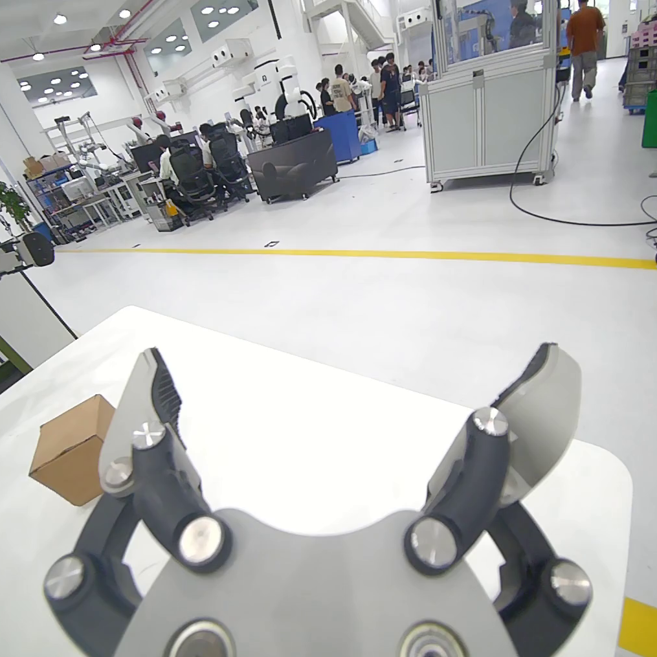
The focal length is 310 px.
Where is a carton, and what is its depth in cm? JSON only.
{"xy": [74, 457], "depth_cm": 32.0}
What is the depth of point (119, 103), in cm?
575.5
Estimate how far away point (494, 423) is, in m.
0.079
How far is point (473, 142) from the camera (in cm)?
230.4
